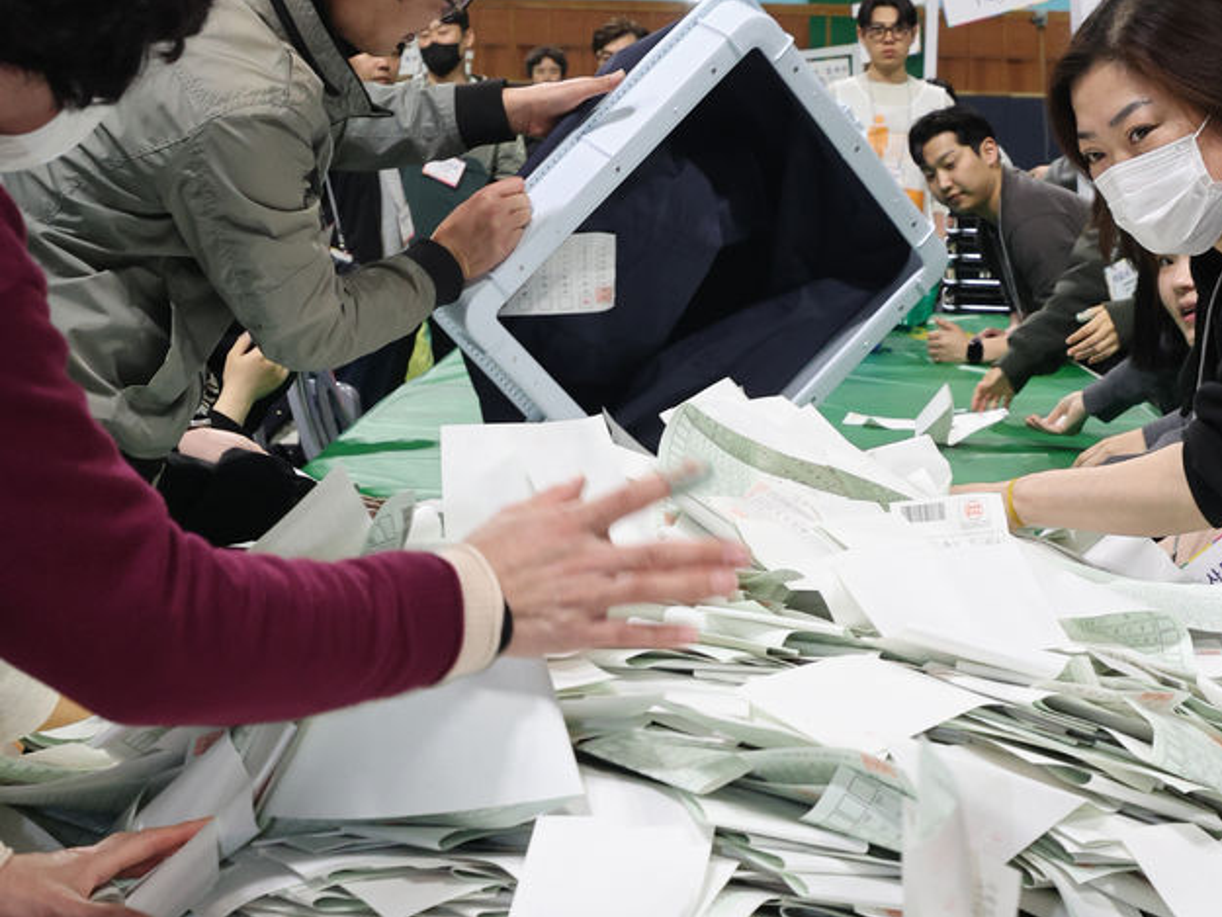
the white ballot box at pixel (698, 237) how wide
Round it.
0.5 meters.
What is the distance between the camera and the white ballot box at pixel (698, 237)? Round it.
2.9 meters.
